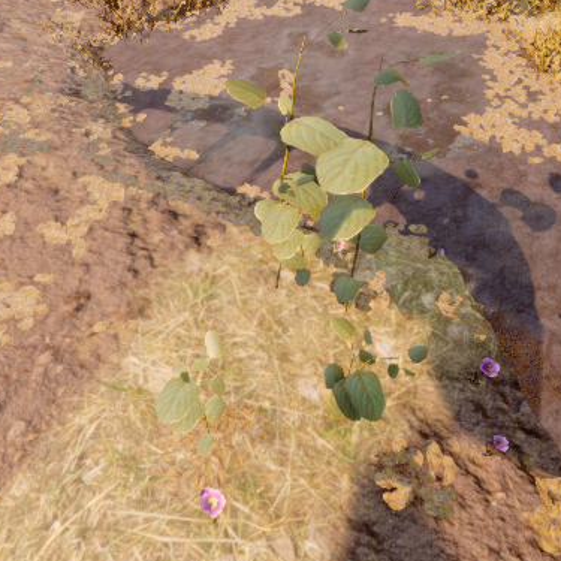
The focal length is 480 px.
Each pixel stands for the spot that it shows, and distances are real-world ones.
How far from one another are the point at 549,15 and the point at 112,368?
33.8 feet

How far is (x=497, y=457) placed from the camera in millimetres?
4423

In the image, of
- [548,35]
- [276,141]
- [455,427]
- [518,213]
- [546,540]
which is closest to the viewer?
[546,540]

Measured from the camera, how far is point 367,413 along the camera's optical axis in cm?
327

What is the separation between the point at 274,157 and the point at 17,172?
3.59 meters

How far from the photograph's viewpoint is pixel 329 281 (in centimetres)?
554

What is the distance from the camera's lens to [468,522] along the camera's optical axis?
4106mm

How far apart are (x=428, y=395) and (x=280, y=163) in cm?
397

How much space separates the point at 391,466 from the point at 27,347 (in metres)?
3.60

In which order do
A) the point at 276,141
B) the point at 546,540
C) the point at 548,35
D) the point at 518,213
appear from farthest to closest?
1. the point at 548,35
2. the point at 276,141
3. the point at 518,213
4. the point at 546,540

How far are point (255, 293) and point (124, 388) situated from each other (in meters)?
1.62

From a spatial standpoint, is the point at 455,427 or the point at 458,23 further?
the point at 458,23

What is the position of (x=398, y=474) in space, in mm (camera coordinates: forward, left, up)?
(4280, -1012, -1617)

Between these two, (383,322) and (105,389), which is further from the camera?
(383,322)

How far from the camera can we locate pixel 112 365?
4.72 metres

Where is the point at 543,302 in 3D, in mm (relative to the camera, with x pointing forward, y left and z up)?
(5423, -2986, -222)

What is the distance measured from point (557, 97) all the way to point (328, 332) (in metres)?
6.17

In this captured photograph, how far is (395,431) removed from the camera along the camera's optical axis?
4557 mm

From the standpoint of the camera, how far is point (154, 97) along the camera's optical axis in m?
8.35

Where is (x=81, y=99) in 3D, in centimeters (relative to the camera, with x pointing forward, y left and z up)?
(790, 338, 311)

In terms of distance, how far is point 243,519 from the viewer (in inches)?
155

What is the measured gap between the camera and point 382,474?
4275mm

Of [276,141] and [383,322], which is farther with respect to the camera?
[276,141]
